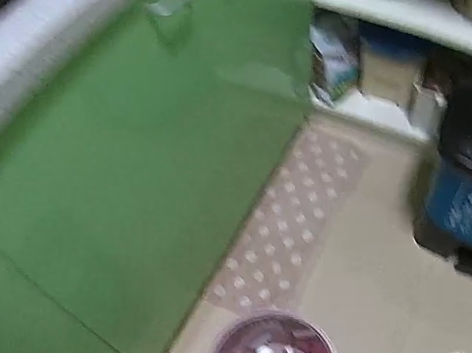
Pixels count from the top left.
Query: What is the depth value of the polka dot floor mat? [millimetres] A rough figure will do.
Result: 1077
